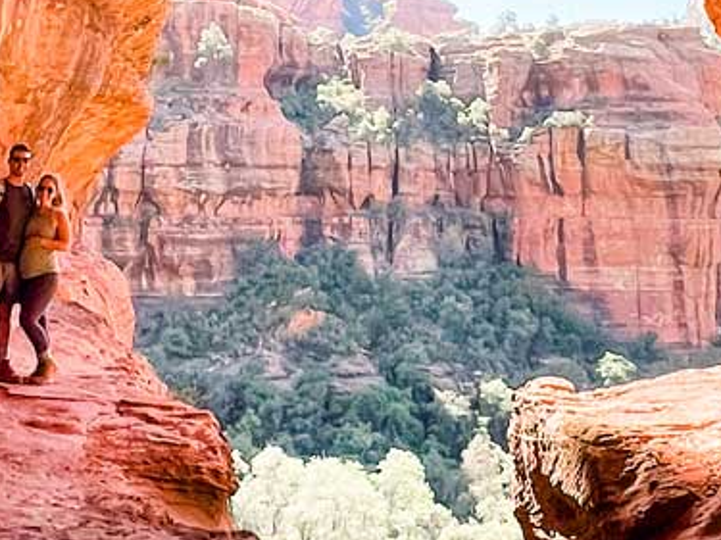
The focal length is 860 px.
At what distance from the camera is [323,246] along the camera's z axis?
34.3 metres

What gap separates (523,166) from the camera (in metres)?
34.1

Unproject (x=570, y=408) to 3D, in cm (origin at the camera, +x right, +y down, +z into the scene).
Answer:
(182, 120, 755)

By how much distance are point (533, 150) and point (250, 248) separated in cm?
1177

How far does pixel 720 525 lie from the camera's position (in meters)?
4.52

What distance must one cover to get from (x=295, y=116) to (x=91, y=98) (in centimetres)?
2541

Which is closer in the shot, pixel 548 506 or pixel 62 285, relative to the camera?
pixel 548 506

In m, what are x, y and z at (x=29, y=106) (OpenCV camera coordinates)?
(-3.42, -1.69, 8.74)

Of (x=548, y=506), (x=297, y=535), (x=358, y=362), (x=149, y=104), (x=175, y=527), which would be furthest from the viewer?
(x=358, y=362)

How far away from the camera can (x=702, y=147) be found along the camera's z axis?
32409mm

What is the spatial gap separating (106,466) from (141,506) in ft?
1.33

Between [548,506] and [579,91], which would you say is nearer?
[548,506]

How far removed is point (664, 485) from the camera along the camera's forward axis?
17.0ft

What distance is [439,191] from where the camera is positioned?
35930 millimetres

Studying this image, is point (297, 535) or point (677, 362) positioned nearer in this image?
point (297, 535)

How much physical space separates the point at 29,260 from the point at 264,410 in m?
23.8

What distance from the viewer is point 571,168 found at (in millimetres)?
33219

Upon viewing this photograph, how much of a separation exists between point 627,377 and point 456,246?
28.4 feet

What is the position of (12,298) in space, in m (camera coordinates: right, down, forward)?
(-2.03, 0.17, 4.96)

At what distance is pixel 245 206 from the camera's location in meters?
32.8

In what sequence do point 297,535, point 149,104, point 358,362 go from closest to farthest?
1. point 149,104
2. point 297,535
3. point 358,362

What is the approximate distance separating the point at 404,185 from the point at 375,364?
782cm

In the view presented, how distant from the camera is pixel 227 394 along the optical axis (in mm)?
29145
